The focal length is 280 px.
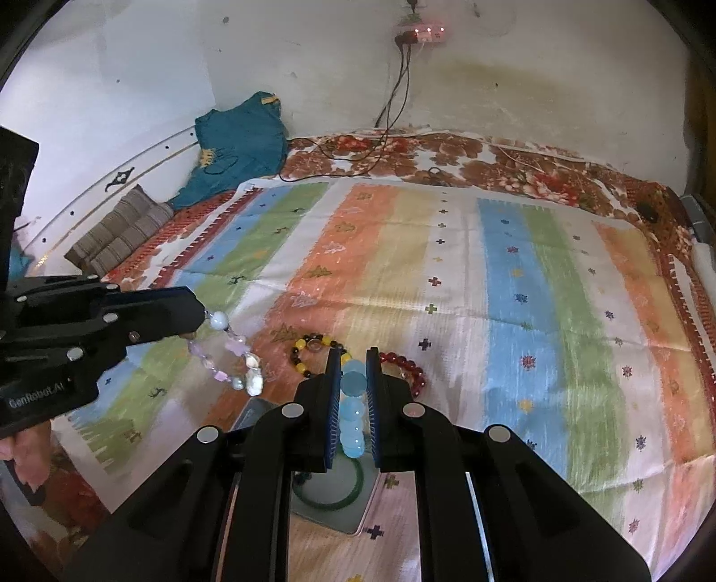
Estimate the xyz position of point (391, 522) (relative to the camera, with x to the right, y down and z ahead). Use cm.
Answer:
(3.1, 21.5, 18.9)

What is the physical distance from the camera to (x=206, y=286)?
0.464 m

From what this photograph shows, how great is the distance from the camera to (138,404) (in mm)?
283

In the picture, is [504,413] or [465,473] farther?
[504,413]

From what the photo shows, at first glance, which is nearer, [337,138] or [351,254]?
[351,254]

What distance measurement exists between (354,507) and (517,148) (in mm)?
995

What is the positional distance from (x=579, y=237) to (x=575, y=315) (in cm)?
27.4

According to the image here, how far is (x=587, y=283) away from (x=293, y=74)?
1.174m

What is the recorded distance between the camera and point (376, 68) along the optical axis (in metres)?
0.724

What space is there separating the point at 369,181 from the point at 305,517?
73.6 centimetres

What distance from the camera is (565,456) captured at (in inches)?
7.83

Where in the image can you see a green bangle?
(331, 498)

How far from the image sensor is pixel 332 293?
1.390 feet

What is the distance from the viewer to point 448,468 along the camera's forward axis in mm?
55

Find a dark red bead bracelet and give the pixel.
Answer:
(405, 366)

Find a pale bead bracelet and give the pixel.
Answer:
(233,358)

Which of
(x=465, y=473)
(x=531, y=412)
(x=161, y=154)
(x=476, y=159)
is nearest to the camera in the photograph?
(x=465, y=473)

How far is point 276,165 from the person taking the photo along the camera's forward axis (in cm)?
84.8

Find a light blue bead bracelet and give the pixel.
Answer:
[351, 403]

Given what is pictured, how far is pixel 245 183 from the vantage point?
805 millimetres

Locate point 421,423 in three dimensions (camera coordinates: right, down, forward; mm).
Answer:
(18, 38, 72)

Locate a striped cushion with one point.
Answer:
(120, 228)
